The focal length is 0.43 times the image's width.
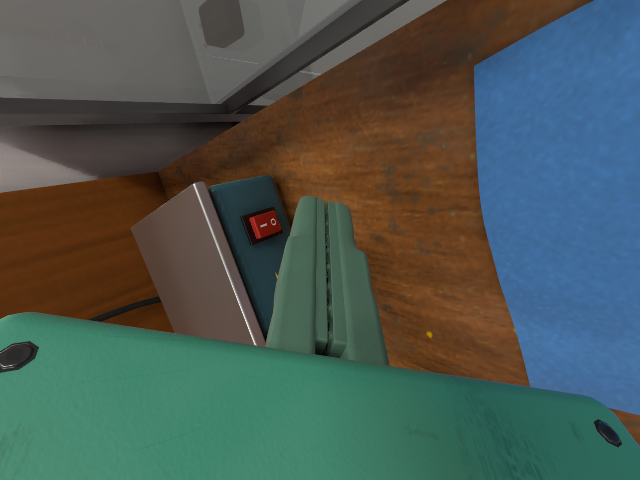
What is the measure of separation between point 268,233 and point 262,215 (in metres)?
0.011

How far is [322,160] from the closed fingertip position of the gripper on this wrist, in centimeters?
3.2

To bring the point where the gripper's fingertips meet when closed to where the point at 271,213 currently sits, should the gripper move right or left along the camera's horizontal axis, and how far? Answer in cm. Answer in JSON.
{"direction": "left", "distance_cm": 2.9}

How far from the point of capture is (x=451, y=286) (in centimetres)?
13.8

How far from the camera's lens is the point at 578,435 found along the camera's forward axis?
50mm

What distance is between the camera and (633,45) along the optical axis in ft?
0.264

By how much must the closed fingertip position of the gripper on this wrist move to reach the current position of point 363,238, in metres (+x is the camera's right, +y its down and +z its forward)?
(0.025, 0.019, 0.018)

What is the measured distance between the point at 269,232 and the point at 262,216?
0.010 metres

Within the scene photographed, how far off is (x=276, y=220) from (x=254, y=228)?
0.018 meters

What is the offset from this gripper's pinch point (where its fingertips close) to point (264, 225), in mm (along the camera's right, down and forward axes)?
(-32, 11, 23)

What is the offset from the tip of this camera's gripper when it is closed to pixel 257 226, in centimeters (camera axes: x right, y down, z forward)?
(-3.5, 1.2, 1.9)

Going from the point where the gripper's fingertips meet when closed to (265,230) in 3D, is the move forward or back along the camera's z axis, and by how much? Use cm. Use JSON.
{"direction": "forward", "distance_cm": 2.3}

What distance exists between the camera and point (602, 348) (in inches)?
4.21

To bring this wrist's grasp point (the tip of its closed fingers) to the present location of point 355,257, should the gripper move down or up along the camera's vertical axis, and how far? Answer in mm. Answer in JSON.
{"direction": "down", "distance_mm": 26}

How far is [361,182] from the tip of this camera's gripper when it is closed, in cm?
2.5

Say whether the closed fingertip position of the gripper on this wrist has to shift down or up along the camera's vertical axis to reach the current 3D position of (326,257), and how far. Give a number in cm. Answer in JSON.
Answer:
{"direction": "down", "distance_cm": 2.6}

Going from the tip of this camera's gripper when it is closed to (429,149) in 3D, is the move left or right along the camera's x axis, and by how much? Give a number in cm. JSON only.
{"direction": "right", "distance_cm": 4.8}

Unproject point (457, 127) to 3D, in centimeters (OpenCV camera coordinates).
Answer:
(5.5, -4.5, 11.6)

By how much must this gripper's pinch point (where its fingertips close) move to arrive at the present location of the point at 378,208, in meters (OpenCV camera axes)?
(0.031, 0.003, 0.005)

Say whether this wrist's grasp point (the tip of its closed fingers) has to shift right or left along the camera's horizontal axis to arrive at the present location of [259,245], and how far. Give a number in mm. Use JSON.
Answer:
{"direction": "left", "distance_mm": 36}
